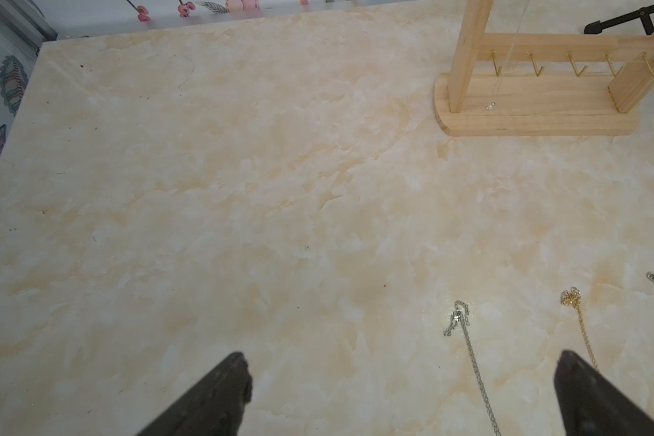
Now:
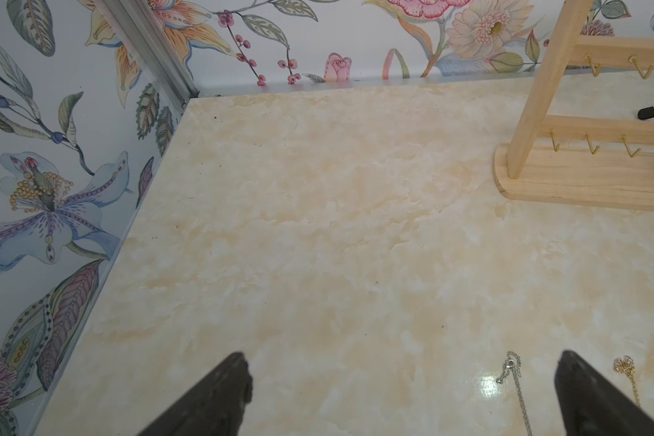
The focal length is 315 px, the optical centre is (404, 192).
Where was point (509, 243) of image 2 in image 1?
[453, 186]
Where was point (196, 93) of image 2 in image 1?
[53, 34]
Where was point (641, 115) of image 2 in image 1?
[587, 31]
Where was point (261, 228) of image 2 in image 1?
[158, 201]
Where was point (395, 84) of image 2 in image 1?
[315, 9]
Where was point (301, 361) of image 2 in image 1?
[224, 349]
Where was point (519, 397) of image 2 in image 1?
[468, 346]
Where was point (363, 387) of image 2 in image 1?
[299, 365]
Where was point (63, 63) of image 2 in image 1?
out of view
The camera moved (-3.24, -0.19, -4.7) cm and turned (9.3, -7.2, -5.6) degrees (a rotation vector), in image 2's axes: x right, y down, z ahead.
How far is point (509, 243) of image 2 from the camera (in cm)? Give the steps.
Same point in image 1: (453, 186)
Lens distortion: small
Corrected for the turn = (453, 186) rotated by (-9.3, 7.2, 5.6) degrees = (493, 245)
Disparity in x = 493 - 509 = -16 px
Pixels from centre = 493 - 404 = 89 px
Depth = (focal length * move right - pixels from centre * move ahead) / disparity = (315 * (-3.24) - 89 * (-4.7)) / (-16) = (-1020.6 - (-418.3)) / (-16) = -602.3 / (-16) = 37.6 cm
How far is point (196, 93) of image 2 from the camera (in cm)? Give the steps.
Same point in image 1: (53, 34)
Lens distortion: small, but non-square pixels can throw off triangulation
Depth: about 57.6 cm
